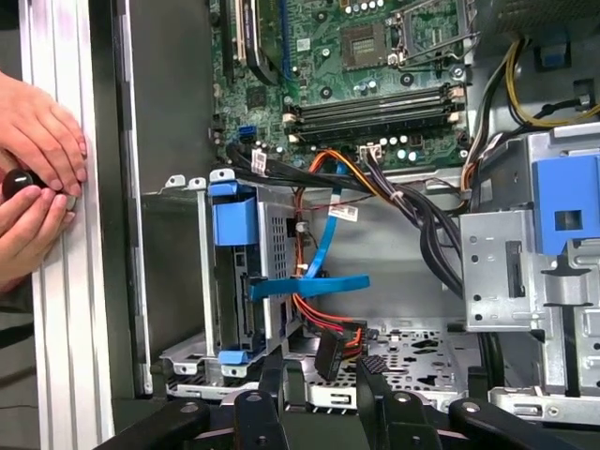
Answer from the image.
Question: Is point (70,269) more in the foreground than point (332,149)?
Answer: no

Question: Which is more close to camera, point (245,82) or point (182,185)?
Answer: point (182,185)

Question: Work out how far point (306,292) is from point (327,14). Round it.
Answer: 29 centimeters

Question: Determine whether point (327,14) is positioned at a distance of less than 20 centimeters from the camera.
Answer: no

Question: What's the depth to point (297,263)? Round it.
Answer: 31 centimeters

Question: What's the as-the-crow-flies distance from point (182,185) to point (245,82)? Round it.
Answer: 19 centimeters

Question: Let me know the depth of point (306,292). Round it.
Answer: 20 centimeters

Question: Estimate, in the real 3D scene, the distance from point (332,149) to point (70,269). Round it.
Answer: 37 centimeters

